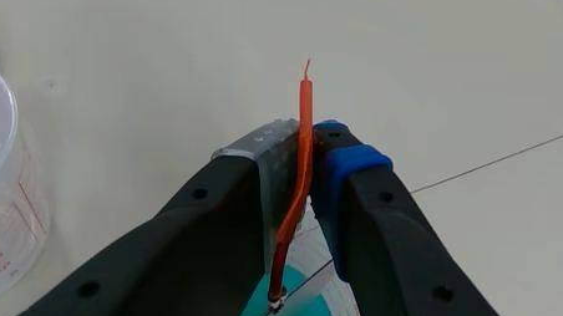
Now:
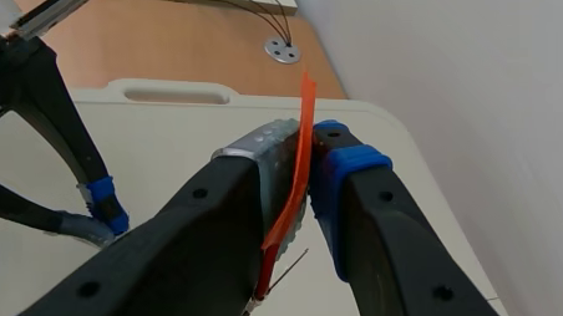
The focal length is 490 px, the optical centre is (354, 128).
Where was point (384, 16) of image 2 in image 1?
out of view
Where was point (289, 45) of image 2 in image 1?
out of view
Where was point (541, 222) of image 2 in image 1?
out of view
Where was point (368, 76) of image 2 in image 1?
out of view
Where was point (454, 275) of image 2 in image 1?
on the gripper
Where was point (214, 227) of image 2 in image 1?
on the gripper
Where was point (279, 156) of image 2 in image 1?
on the gripper
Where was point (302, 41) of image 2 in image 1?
out of view
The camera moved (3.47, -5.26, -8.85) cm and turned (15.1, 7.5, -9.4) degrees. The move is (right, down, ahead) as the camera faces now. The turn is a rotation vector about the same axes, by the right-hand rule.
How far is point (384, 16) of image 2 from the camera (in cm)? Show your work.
Match in image 1: out of view, so can't triangulate
Estimated depth ≈ 85.9 cm
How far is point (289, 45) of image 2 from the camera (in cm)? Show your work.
Match in image 1: out of view, so can't triangulate
Estimated depth ≈ 98.7 cm
